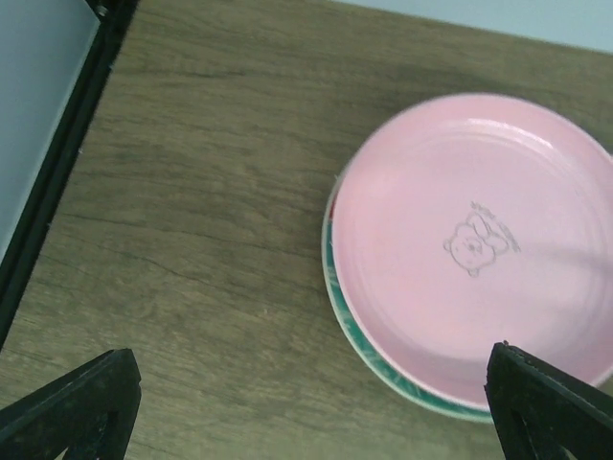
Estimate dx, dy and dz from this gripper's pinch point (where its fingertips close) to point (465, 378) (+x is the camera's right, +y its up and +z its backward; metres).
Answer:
(0.094, -0.053, -0.131)

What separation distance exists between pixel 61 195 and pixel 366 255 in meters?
0.25

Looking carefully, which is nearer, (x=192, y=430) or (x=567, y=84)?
(x=192, y=430)

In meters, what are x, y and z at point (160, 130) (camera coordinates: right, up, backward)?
(-0.122, 0.083, -0.304)

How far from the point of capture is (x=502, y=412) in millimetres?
87

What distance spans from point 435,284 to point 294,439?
141 mm

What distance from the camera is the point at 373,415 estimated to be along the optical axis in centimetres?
25.5

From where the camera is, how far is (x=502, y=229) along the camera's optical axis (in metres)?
0.25

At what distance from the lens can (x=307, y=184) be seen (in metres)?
0.29

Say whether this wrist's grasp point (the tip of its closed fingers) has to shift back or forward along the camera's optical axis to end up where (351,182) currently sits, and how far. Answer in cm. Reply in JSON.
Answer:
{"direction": "forward", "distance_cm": 14.6}

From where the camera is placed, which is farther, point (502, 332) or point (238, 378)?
point (238, 378)

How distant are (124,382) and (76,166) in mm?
270

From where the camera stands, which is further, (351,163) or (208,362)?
(208,362)

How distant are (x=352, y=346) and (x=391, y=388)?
0.04m

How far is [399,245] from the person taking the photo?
0.826ft

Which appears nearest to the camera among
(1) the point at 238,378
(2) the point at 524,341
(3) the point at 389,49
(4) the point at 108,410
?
(4) the point at 108,410

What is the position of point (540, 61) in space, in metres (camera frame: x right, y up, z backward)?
(0.197, 0.146, -0.317)

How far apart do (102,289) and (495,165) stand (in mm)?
298

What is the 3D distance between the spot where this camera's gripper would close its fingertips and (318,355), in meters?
0.18

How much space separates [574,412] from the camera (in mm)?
64

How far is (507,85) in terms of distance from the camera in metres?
0.31

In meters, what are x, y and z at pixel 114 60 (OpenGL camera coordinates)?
(-0.170, 0.149, -0.322)

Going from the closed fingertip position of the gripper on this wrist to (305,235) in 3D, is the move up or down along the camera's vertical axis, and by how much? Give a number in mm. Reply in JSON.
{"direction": "up", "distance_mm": 33}

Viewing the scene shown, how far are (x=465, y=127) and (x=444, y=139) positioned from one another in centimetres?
1.6

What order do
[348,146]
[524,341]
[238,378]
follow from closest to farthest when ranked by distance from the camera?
1. [524,341]
2. [238,378]
3. [348,146]

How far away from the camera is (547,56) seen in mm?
318

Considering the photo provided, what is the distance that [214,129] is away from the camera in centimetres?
30.4
